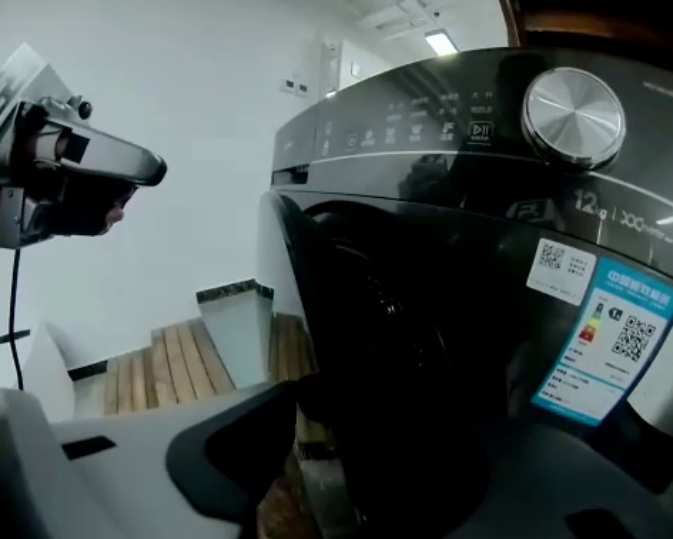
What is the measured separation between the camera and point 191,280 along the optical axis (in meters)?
1.252

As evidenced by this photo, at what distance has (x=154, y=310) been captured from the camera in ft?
3.658

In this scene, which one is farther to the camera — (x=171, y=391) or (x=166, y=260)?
(x=166, y=260)

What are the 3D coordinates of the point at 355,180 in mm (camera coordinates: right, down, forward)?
(21, -96, 222)

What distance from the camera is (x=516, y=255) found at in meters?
0.119

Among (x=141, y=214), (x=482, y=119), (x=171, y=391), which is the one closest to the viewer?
(x=482, y=119)

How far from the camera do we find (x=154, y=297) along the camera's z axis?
3.627 feet

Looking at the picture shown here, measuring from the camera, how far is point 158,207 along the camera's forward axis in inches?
40.06

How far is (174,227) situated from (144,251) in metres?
0.233

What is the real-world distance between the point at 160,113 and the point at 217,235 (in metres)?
0.827

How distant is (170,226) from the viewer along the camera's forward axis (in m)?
1.089

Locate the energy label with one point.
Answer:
(606, 331)

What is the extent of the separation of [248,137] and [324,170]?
52.51 inches

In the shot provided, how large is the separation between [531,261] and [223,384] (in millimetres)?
1089

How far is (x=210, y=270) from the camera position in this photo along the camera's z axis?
4.336 feet

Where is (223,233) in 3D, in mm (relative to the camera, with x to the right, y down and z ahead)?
(-750, -246, 1320)

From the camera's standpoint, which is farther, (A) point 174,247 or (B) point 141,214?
(A) point 174,247

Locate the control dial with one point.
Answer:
(572, 119)

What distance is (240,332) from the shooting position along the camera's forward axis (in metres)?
1.165
